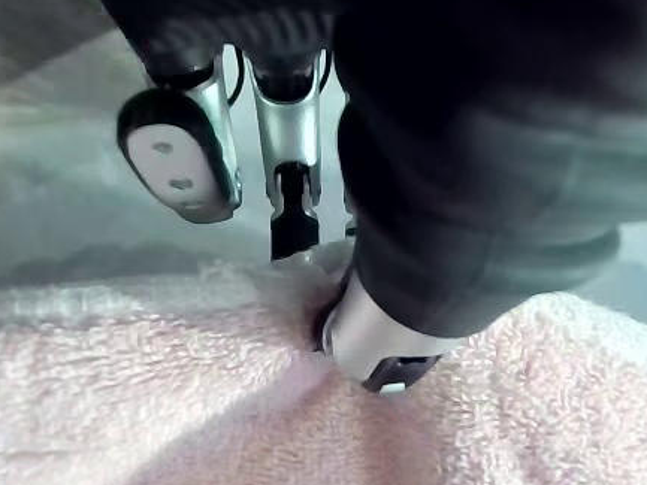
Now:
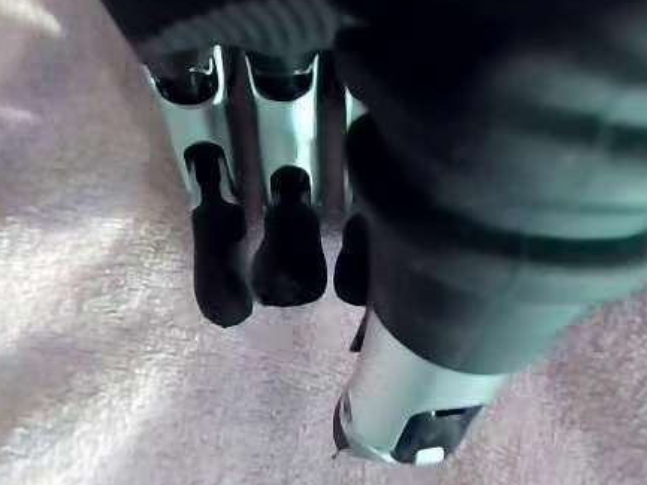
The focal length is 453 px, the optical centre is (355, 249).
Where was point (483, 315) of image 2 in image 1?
on the gripper
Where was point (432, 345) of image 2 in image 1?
on the gripper
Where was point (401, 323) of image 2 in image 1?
on the gripper
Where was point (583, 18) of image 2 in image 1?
on the gripper
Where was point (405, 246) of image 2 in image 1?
on the gripper
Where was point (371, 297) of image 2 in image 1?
on the gripper
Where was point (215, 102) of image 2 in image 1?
on the gripper
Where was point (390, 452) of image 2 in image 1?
on the gripper
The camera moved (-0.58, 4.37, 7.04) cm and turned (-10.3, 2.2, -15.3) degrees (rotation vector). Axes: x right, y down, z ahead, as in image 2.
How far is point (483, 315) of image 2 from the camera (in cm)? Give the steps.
In image 1: it moves with the camera, so can't triangulate
Depth: about 6.7 cm
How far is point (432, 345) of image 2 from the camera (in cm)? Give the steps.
In image 1: it moves with the camera, so can't triangulate
Depth: about 7.3 cm
